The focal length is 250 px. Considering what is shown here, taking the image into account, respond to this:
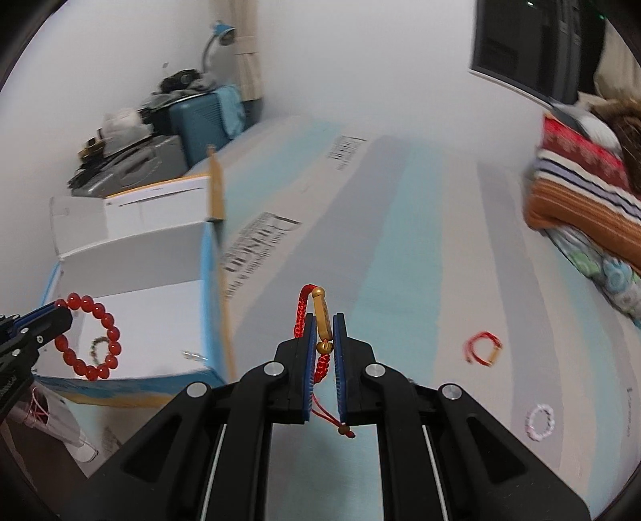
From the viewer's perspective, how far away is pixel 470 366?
0.31 metres

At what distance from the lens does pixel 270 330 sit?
0.35m

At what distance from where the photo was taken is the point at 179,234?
1.080 feet

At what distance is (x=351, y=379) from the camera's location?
0.237 feet

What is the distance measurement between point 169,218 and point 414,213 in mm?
620

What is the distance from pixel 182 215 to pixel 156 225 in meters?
0.08

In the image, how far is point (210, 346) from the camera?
0.683 feet

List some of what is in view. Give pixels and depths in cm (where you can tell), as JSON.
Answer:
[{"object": "gold tube", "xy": [321, 321], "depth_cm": 12.0}, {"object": "red bead bracelet", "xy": [94, 341]}, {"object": "box", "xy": [132, 261], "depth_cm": 32.3}, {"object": "pink bead bracelet", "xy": [541, 421]}]

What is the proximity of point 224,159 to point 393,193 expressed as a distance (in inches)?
23.58

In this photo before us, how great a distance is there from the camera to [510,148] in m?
0.79

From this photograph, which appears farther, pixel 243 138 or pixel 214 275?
pixel 243 138

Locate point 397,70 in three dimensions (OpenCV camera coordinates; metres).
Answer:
(0.293, -0.799, 0.772)

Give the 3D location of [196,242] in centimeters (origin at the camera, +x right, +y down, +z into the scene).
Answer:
(-20.6, -3.0, 35.0)

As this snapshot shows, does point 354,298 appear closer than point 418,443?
No

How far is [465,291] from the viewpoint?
1.407ft

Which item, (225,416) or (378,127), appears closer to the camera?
(225,416)

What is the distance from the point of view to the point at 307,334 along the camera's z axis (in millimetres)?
99
